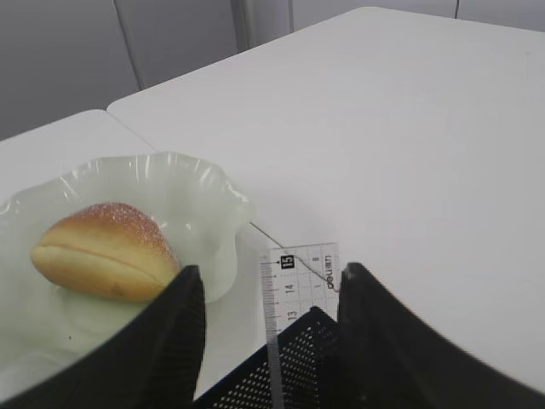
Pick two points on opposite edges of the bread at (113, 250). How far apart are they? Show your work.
Physical span ≈ 7.2 cm
Edge pixels: (76, 291), (145, 215)
Span in pixels = √((145 − 76)² + (291 − 215)²) = 103 px
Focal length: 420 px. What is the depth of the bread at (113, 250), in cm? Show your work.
Distance = focal length × physical span ÷ span in pixels = 420 × 7.2 ÷ 103 = 29.4 cm
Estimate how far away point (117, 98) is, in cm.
108.9
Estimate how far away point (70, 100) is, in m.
1.034
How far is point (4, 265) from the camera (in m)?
0.328
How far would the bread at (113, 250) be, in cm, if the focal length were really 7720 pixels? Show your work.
Distance = focal length × physical span ÷ span in pixels = 7720 × 7.2 ÷ 103 = 539.7 cm
